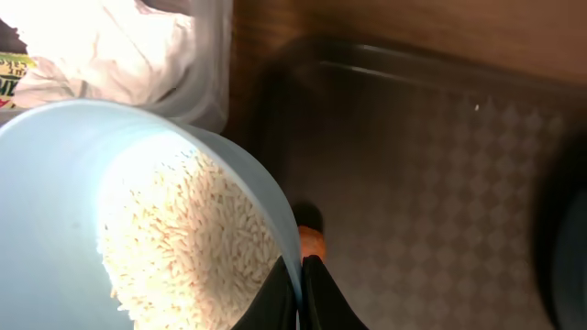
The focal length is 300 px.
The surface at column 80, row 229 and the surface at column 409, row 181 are 19 cm apart.
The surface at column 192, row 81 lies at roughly 21 cm from the camera.
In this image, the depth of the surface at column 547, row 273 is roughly 21 cm.
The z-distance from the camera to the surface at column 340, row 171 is 21 cm.
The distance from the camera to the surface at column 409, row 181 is 21 cm.
